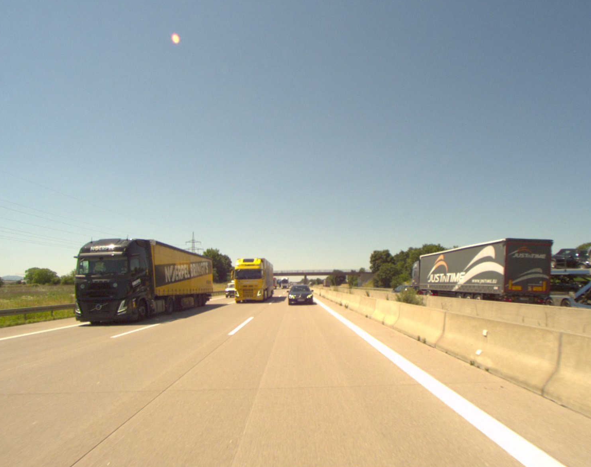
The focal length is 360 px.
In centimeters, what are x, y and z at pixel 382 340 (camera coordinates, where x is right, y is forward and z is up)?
(240, 981, -299)

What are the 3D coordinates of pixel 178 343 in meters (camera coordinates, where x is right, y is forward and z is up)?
(-3.50, 10.29, -3.23)

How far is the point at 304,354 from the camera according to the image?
8.14 m

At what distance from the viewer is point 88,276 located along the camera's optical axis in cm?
1530

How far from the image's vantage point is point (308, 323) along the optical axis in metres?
14.3

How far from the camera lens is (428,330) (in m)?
8.71

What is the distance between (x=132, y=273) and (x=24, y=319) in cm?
671

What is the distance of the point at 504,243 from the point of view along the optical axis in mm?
20450

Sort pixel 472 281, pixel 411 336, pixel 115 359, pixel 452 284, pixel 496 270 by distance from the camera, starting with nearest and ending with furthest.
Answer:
pixel 115 359 < pixel 411 336 < pixel 496 270 < pixel 472 281 < pixel 452 284

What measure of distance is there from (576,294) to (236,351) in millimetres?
17671

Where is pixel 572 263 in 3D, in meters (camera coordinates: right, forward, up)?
(13.45, 17.80, -1.55)

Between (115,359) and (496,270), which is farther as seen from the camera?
(496,270)

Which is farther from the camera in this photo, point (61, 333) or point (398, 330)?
point (61, 333)

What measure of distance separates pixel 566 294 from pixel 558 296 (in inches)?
15.5

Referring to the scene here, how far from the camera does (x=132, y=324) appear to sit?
52.4 feet

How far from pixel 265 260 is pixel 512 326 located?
26117 millimetres

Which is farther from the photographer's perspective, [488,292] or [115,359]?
[488,292]

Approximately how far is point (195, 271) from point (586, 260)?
22680 millimetres

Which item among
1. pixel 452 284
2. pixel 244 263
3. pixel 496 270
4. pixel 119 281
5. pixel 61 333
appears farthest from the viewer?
pixel 244 263

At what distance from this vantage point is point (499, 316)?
9.68 metres

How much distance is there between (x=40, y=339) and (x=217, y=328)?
5.89 m

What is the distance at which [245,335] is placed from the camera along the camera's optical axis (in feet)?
37.5

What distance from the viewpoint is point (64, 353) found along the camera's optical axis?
29.3 ft
